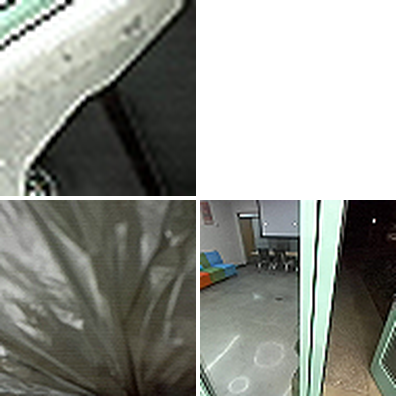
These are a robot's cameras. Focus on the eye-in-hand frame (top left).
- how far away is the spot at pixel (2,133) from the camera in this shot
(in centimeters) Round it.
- About 130 centimeters from the camera.
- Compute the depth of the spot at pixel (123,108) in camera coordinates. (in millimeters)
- About 660 millimeters.
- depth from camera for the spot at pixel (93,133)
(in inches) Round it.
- About 27 inches.
